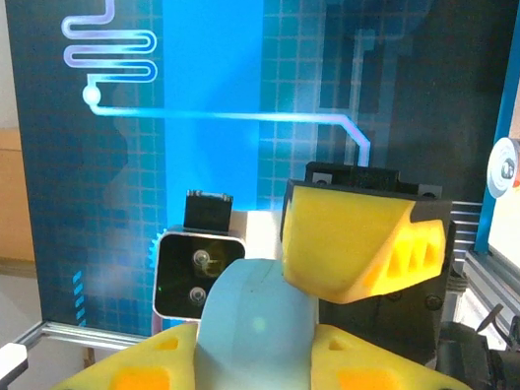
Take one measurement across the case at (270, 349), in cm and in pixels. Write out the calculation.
Real span ≈ 2.4 cm
Edge pixels: (196, 345), (311, 352)
Span in the image = √((311 - 196)² + (352 - 345)²) = 115 px
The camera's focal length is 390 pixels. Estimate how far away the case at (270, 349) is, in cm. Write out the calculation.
Depth = focal length × real span / span in the image = 390 × 2.4 / 115 = 8.1 cm
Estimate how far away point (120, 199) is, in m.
0.828
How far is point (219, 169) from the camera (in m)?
0.770
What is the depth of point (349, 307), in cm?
16.3
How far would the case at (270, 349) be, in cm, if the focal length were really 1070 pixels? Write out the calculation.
Depth = focal length × real span / span in the image = 1070 × 2.4 / 115 = 22.3 cm
